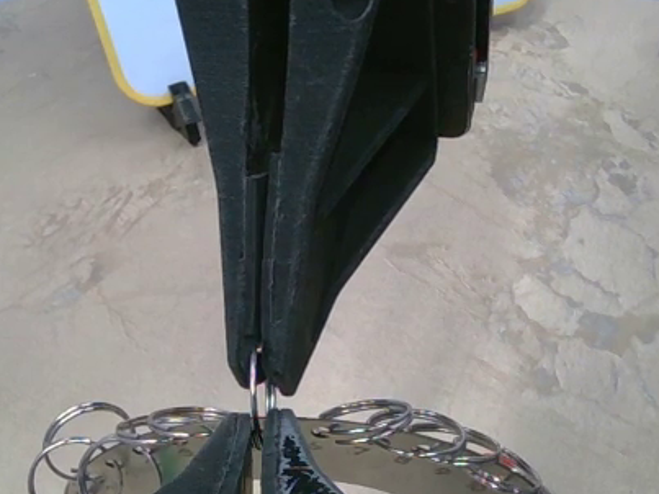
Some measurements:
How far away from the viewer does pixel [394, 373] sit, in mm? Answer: about 331 millimeters
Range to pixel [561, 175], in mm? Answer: about 444 millimeters
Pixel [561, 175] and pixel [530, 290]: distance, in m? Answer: about 0.106 meters
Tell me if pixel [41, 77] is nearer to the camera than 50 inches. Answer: yes
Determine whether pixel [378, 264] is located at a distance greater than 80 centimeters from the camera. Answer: no
